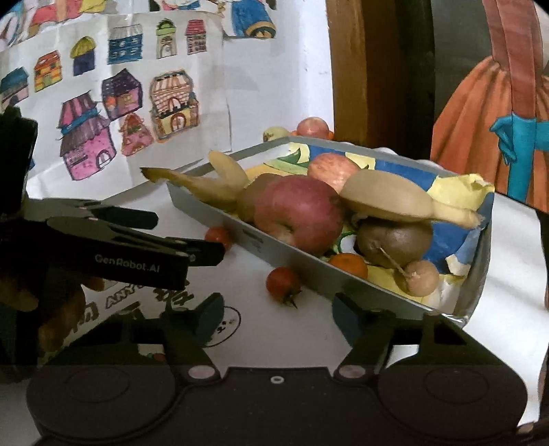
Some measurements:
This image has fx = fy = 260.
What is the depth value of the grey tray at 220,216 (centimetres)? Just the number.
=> 23.4
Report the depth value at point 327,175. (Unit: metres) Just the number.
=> 0.232
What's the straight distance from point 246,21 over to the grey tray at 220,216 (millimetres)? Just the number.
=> 375
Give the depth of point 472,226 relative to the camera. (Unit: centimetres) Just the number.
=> 12.2
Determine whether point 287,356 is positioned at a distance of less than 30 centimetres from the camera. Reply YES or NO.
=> YES
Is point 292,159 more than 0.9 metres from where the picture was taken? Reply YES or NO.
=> NO
